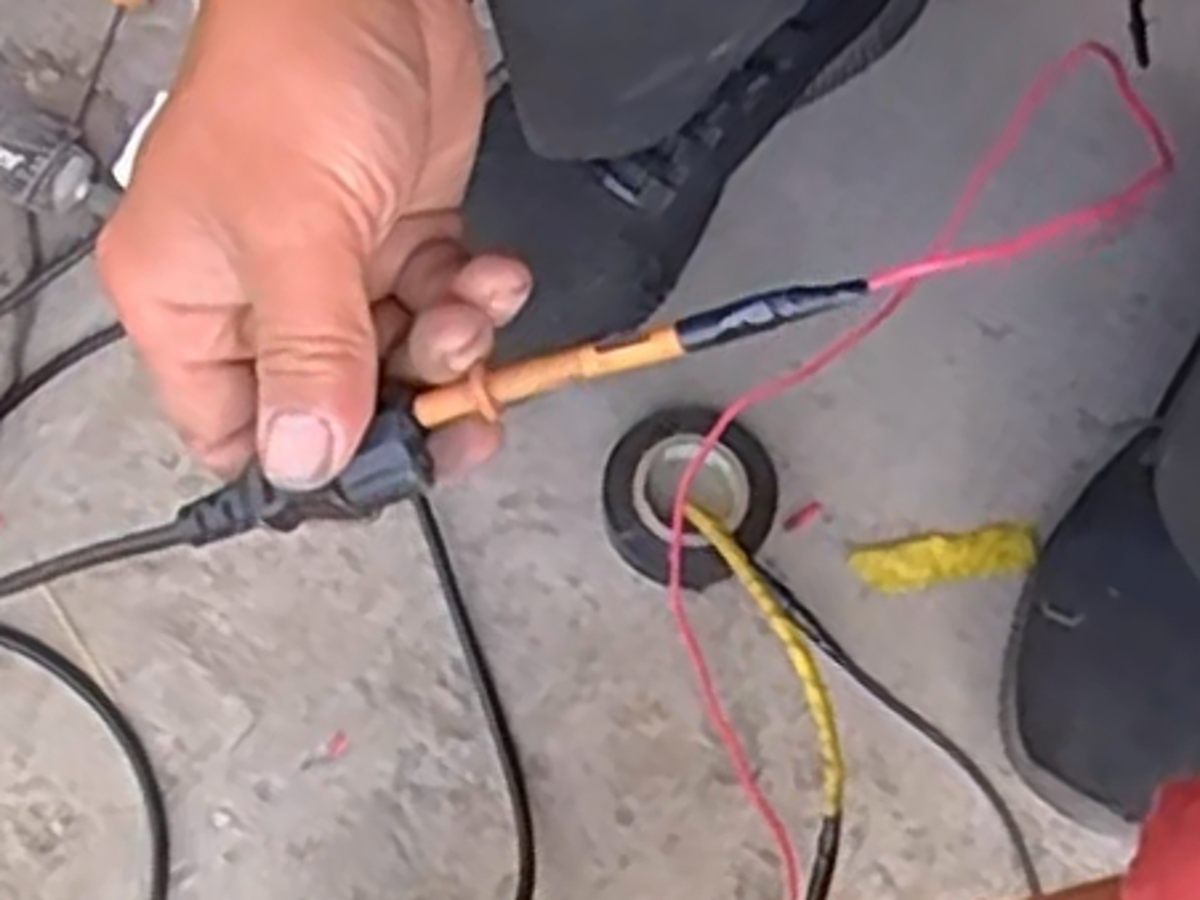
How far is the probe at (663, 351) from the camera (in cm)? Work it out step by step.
Endpoints: (414, 417), (866, 280)
Physical size ~ 10.7 cm
Size in pixels = sqrt((866 - 414)**2 + (417 - 280)**2) = 472 px
Focal length ~ 1570 px
Distance = focal length * physical size / size in pixels = 1570 * 10.7 / 472 = 35.6 cm
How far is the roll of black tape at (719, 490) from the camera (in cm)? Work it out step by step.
Endpoints: (690, 404), (690, 592)
Physical size ~ 6.7 cm
Size in pixels = 592 - 404 = 188 px
Distance = focal length * physical size / size in pixels = 1570 * 6.7 / 188 = 56.0 cm
